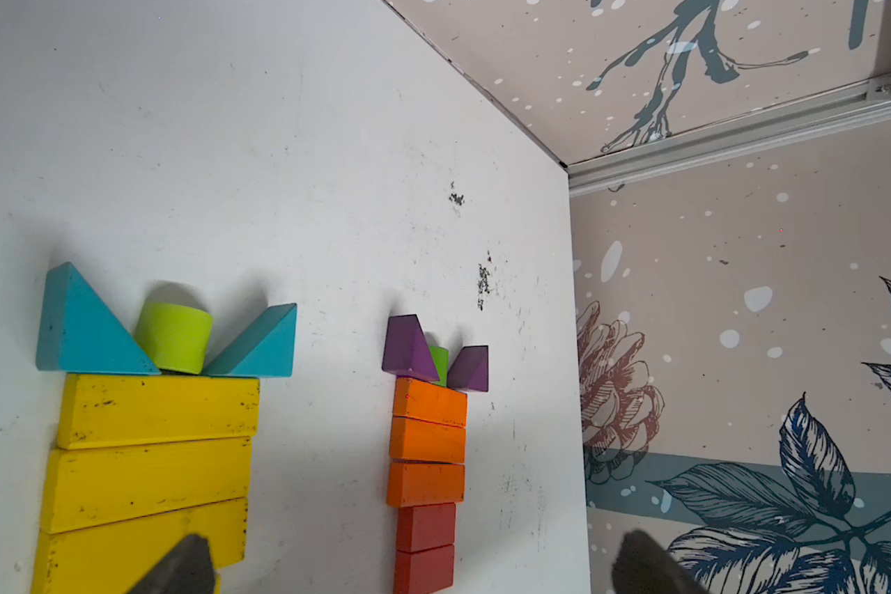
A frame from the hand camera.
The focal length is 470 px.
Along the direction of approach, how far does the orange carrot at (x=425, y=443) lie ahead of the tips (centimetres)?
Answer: roughly 22.6 centimetres
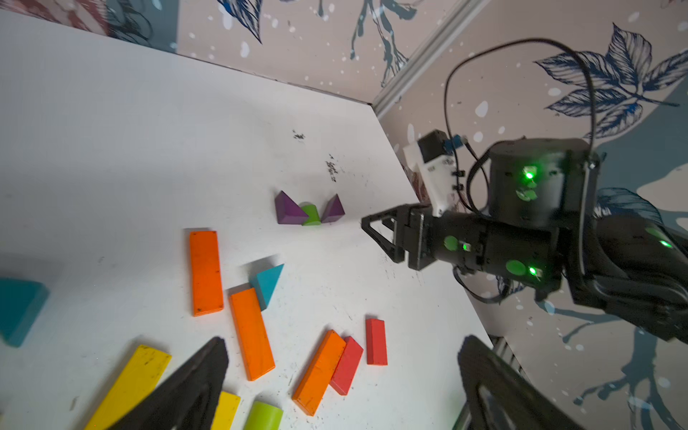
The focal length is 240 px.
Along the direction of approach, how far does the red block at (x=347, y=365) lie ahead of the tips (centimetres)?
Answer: roughly 14.2 centimetres
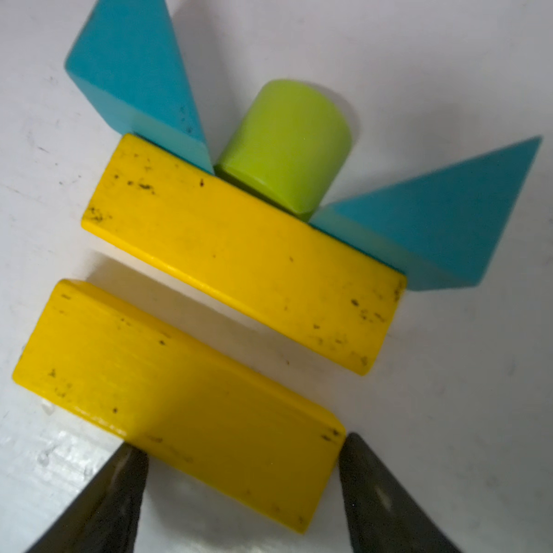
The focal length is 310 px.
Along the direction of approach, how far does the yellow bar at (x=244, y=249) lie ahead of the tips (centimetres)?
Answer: roughly 1.9 centimetres
